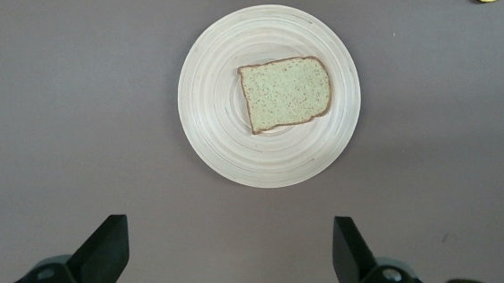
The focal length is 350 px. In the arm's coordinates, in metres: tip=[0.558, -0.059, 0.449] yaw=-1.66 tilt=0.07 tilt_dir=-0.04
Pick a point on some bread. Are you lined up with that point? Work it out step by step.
Bread: pixel (287, 92)
Where the gripper would land: (248, 136)
Error right in the image ≈ 0.066 m
Error up in the image ≈ 0.076 m
Image right, in the arm's axes = (cos(yaw), sin(yaw)) = (cos(-1.66), sin(-1.66)) = (-0.089, -0.996)
Image up, in the arm's axes = (-sin(yaw), cos(yaw)) = (0.996, -0.089)
Move = error right × image right + error up × image up = 0.066 × (-0.089, -0.996) + 0.076 × (0.996, -0.089) = (0.070, -0.073) m
Goal = tip + move = (0.558, -0.059) + (0.070, -0.073) = (0.628, -0.132) m
Length of the move = √(0.070² + (-0.073)²) = 0.101 m
Lined up (within 0.02 m)? 0.101 ≥ 0.02, so no
